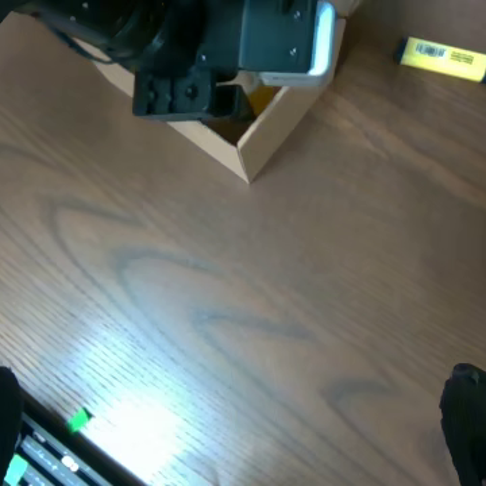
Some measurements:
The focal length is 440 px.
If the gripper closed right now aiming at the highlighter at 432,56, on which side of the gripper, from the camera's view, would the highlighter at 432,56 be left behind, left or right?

right

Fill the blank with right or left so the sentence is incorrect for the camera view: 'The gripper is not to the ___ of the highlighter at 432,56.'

left

